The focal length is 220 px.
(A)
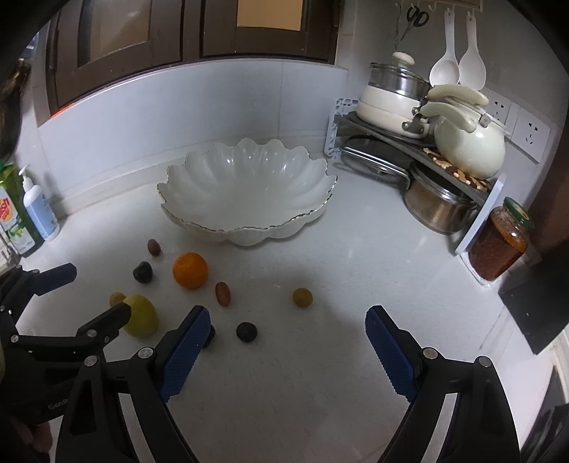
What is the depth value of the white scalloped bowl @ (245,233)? ~23.8 centimetres
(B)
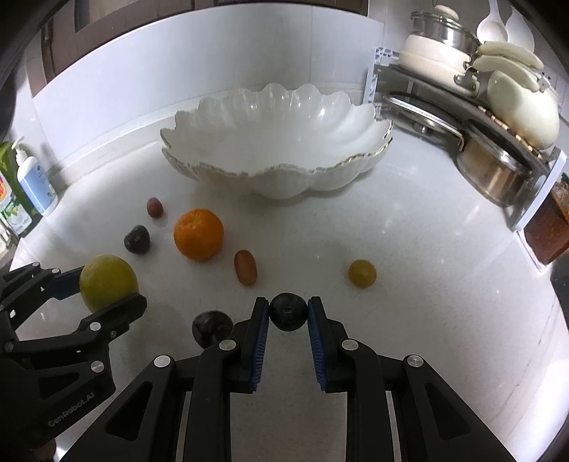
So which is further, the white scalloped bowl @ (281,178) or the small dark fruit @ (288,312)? the white scalloped bowl
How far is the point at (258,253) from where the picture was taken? ~18.9 centimetres
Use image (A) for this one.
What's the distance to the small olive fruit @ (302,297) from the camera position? ~24.0 centimetres
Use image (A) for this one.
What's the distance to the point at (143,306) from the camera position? ~19.0 centimetres
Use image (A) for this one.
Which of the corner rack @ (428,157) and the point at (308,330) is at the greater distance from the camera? the corner rack @ (428,157)
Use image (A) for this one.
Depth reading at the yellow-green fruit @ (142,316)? ~18.4 centimetres
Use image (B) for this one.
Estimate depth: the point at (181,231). ~16.3 centimetres
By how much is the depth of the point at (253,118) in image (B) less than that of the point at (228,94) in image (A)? 6.0 centimetres
